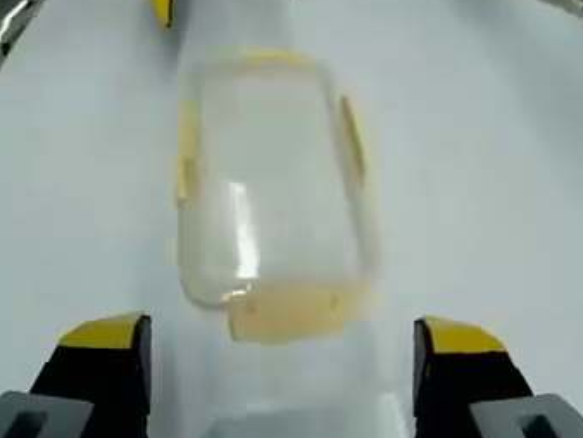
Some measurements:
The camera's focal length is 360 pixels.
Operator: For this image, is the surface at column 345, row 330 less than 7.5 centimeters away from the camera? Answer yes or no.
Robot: No.
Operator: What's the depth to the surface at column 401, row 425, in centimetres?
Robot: ~16.7 centimeters.
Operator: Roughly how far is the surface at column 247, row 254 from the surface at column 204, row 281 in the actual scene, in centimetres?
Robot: ~2.8 centimeters.
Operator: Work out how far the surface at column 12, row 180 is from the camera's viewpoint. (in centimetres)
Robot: ~19.0 centimeters.
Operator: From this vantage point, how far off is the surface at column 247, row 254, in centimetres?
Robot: ~19.6 centimeters.
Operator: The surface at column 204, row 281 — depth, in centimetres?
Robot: ~18.6 centimeters.
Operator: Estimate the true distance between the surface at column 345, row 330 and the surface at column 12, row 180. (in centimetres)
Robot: ~22.5 centimeters.
